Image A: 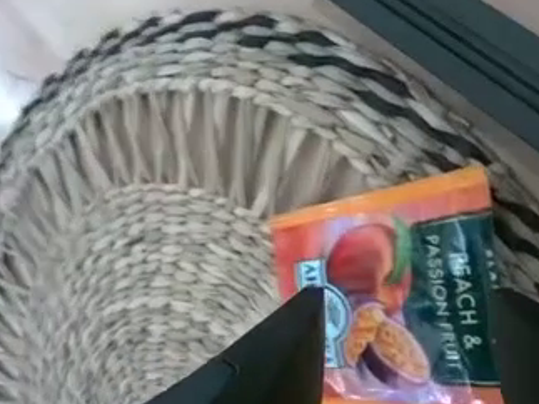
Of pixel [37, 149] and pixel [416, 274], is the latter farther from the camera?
no
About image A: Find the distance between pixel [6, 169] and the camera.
0.302 m
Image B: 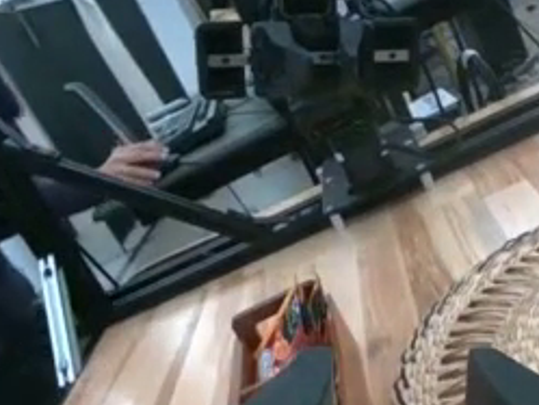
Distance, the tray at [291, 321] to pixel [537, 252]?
0.196 m
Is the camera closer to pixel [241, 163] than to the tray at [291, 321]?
no
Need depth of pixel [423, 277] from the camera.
0.566 m
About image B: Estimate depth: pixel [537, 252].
0.507 m
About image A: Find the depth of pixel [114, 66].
0.234 m
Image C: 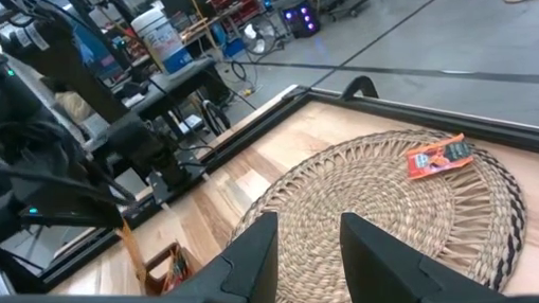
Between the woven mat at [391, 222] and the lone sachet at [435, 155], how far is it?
0.115 m
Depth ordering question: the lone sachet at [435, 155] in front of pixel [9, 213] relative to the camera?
no
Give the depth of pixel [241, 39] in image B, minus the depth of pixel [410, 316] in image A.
0.463 m
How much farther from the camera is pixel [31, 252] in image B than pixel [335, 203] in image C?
0.346 m
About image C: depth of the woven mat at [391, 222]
0.400 m
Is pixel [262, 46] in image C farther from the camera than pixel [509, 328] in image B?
yes
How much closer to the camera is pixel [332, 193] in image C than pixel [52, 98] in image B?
3.240 m
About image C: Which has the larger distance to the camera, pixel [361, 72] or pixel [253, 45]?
pixel [253, 45]
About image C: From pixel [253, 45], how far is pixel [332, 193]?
5.420 m
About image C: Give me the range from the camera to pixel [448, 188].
0.396 m
